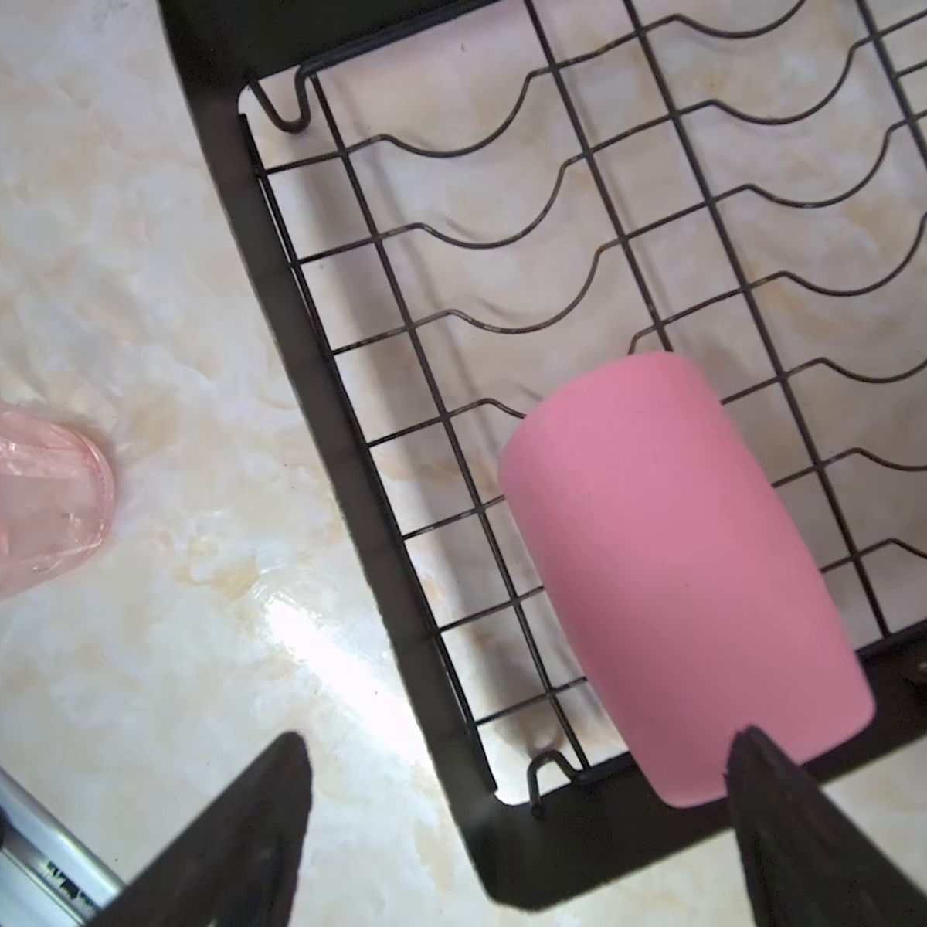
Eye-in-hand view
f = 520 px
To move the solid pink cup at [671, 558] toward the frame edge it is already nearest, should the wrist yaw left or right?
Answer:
left
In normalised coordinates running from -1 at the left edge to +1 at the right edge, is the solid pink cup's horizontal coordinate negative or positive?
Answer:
positive
